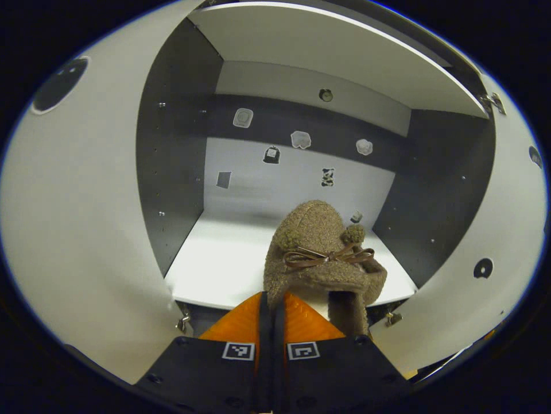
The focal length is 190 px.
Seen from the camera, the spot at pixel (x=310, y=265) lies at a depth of 4.9 inches.
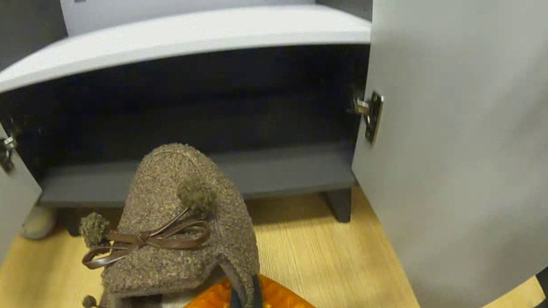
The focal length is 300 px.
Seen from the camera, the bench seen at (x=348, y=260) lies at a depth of 15.6 inches.
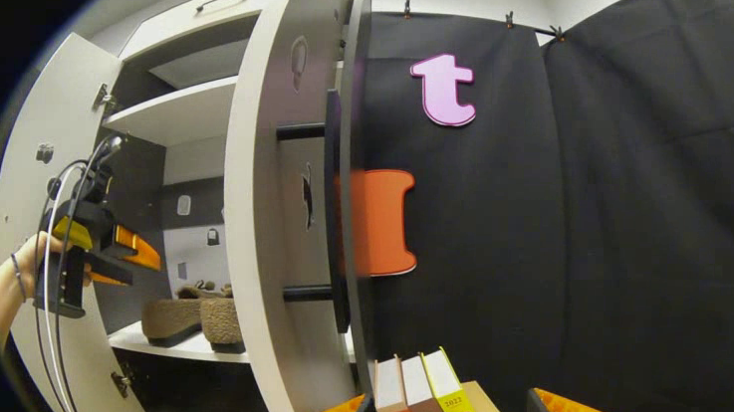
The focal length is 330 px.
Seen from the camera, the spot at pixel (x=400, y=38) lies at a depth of 35.7 inches.
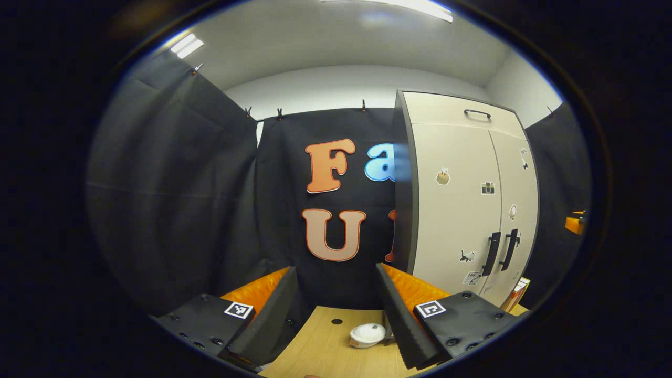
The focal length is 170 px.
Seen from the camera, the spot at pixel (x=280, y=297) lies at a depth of 3.5 inches.
